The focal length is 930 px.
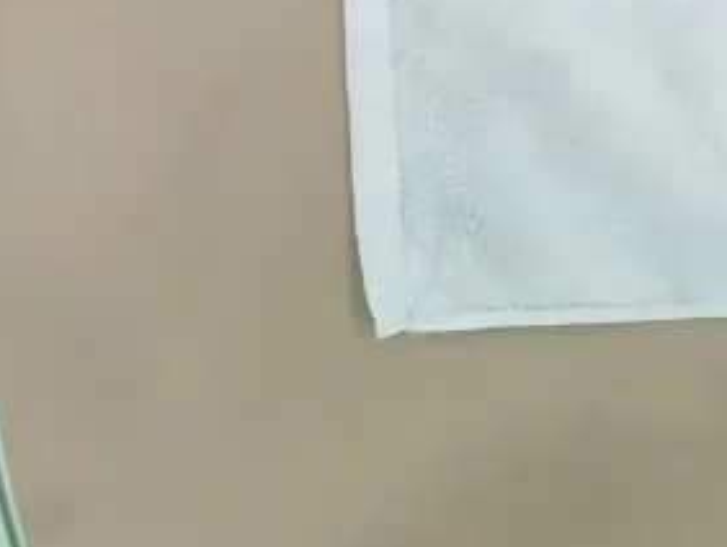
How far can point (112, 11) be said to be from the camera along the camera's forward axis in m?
0.356

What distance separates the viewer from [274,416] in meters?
0.387

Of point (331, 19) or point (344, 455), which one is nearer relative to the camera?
point (331, 19)

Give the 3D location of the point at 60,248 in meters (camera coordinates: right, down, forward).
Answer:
(-0.125, -0.013, 0.373)

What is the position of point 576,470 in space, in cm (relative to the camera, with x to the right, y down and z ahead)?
(9.1, 8.5, 39.0)

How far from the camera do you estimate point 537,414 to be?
0.386m

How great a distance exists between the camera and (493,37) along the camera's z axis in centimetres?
35.7

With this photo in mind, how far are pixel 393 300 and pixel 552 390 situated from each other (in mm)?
78

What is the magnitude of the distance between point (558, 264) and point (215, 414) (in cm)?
15.4

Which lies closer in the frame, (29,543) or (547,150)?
(547,150)

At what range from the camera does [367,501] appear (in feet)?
1.291

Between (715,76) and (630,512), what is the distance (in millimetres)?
194

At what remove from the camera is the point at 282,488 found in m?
0.393

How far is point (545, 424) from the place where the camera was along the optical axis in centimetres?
38.7

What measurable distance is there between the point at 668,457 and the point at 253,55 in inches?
9.63

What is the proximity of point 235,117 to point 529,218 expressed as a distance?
123mm

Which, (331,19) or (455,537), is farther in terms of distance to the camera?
(455,537)

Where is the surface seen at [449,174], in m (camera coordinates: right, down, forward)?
(0.033, -0.039, 0.367)

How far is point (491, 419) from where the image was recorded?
386mm

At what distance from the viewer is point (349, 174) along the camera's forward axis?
0.368 m

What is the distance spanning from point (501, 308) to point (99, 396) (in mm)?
172
